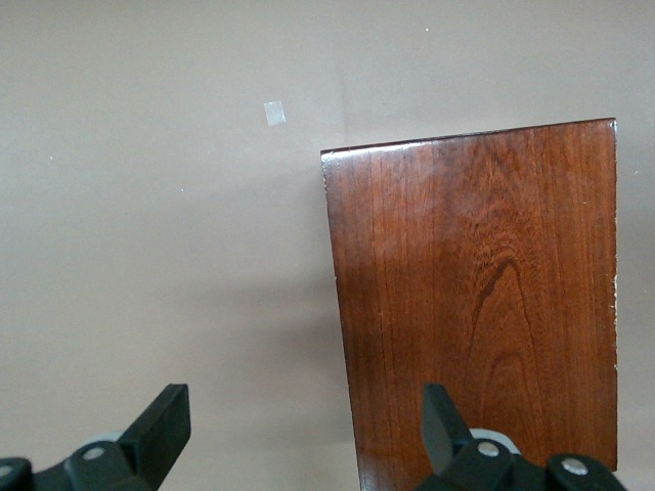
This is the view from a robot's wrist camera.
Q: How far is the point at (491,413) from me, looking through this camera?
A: The camera is 38.0 centimetres from the point at (491,413).
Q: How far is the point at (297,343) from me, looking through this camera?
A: The camera is 58.4 centimetres from the point at (297,343).
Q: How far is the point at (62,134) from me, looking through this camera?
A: The camera is 53.8 centimetres from the point at (62,134).
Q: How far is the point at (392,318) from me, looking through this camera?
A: The camera is 36.2 centimetres from the point at (392,318).
